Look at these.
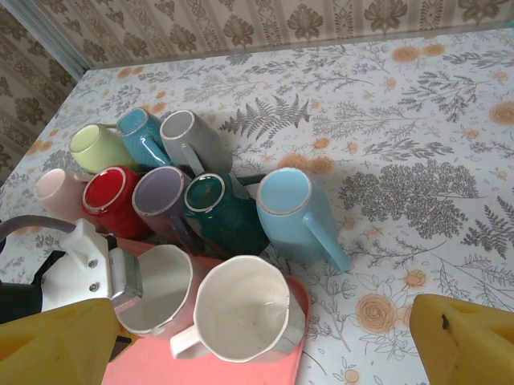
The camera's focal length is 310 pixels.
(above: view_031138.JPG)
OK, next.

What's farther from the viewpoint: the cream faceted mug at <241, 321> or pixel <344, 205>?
Pixel <344, 205>

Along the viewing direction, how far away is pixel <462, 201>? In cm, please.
35.5 cm

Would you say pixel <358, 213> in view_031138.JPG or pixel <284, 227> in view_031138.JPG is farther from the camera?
Pixel <358, 213> in view_031138.JPG

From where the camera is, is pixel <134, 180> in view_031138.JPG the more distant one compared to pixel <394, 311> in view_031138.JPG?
Yep

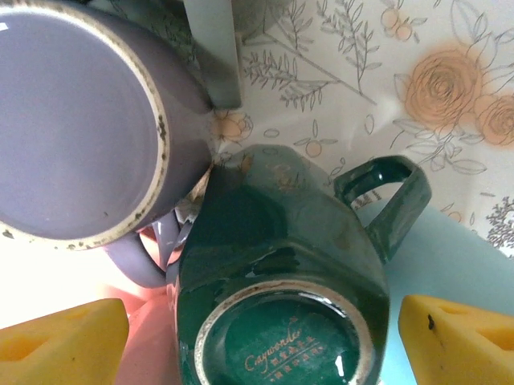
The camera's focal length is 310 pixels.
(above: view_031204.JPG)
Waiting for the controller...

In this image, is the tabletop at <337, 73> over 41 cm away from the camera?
Nope

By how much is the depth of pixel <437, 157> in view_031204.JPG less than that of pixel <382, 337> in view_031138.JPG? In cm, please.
12.9 cm

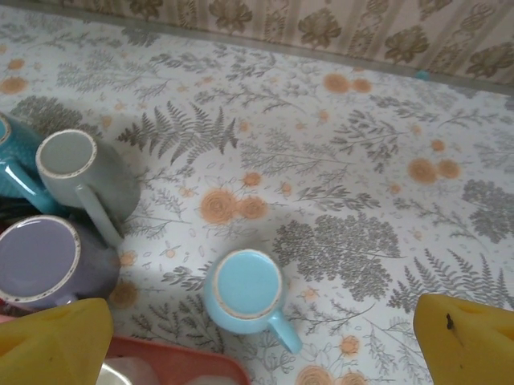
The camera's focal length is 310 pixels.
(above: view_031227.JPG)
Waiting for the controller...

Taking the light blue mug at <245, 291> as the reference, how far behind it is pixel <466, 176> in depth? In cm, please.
18.6 cm

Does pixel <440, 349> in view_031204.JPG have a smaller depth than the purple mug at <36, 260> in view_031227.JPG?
Yep

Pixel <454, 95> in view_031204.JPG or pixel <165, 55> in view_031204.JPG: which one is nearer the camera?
Pixel <165, 55> in view_031204.JPG

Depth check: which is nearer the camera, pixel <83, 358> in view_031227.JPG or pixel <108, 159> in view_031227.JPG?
Pixel <83, 358> in view_031227.JPG

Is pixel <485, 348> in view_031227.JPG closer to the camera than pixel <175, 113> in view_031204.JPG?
Yep

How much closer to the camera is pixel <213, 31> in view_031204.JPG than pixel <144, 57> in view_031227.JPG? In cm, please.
36.7 cm

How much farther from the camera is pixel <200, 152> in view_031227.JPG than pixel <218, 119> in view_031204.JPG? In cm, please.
23.7 cm

